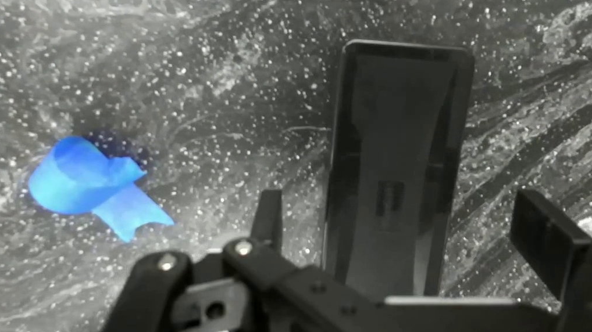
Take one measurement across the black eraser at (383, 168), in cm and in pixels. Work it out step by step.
Actual size ≈ 5.5 cm
Endpoints: (331, 162), (456, 178)
Size in pixels = sqrt((456 - 331)^2 + (178 - 162)^2) = 126 px
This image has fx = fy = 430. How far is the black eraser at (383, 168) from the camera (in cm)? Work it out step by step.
Depth = focal length * actual size / size in pixels = 430 * 5.5 / 126 = 18.8 cm
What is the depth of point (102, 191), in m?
0.17
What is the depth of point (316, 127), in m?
0.18
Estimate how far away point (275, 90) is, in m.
0.18
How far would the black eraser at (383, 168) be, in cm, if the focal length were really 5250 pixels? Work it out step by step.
Depth = focal length * actual size / size in pixels = 5250 * 5.5 / 126 = 229.2 cm
